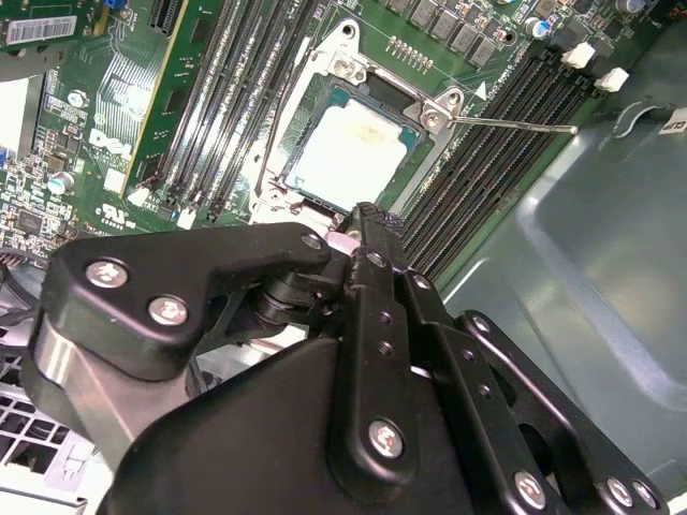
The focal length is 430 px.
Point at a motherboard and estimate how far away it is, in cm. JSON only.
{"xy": [199, 113], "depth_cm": 19.3}
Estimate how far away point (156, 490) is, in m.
0.048
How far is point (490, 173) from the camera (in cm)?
21.5
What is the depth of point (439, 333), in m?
0.099
